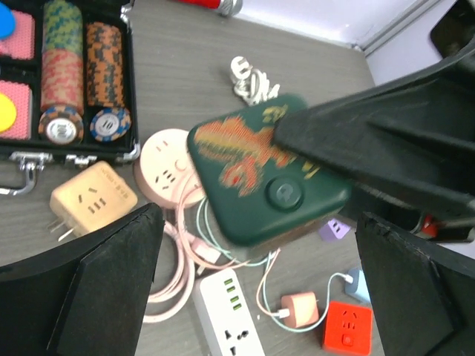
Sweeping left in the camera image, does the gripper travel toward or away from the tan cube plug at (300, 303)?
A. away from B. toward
A

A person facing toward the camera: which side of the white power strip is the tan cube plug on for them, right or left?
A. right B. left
B

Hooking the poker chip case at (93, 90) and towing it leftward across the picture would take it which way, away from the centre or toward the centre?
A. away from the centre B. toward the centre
A

